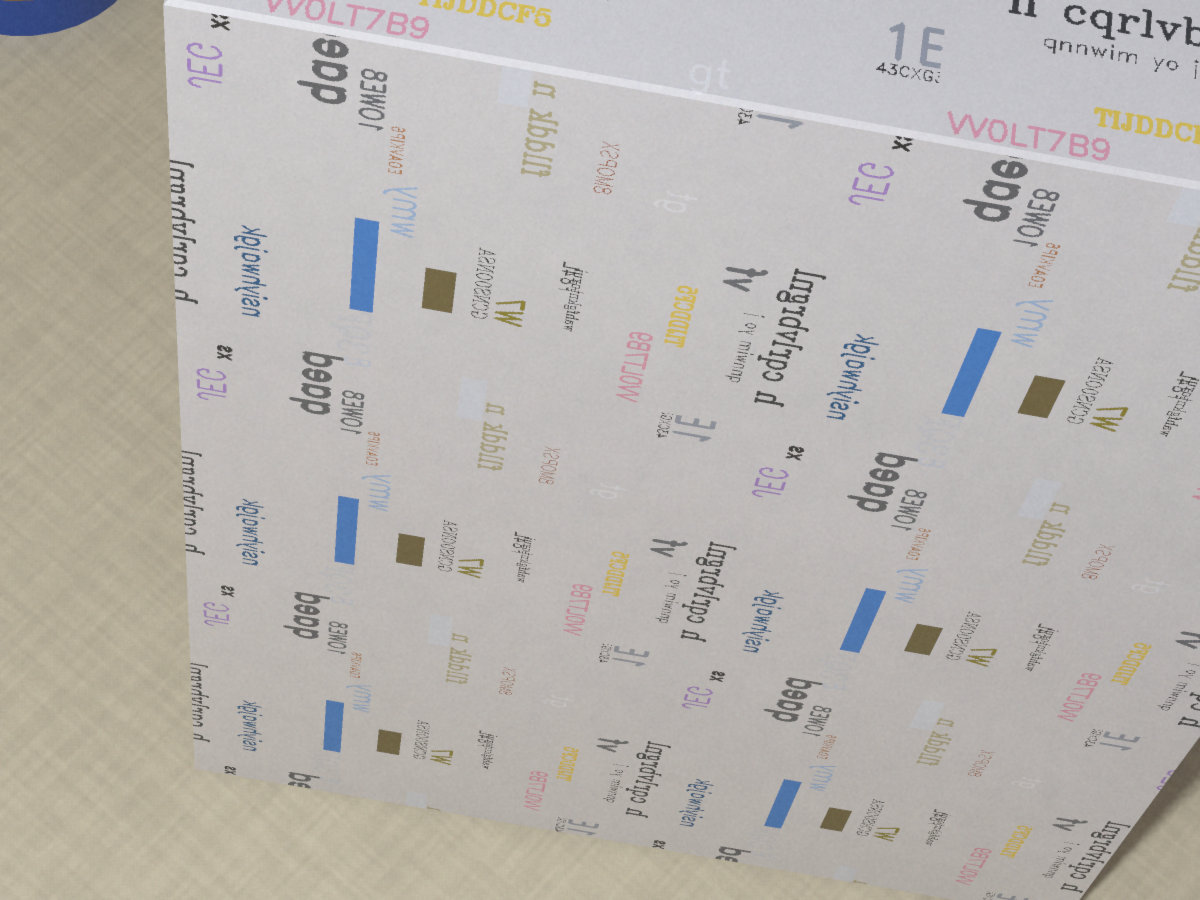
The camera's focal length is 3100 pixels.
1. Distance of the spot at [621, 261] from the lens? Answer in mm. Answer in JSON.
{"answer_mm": 465}
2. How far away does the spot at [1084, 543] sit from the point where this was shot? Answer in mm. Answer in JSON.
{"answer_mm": 524}
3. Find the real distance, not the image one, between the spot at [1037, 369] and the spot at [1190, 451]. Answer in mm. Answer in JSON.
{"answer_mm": 33}
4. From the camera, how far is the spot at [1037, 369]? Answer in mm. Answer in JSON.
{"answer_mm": 475}
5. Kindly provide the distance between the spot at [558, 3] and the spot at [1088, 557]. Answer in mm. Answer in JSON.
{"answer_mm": 156}
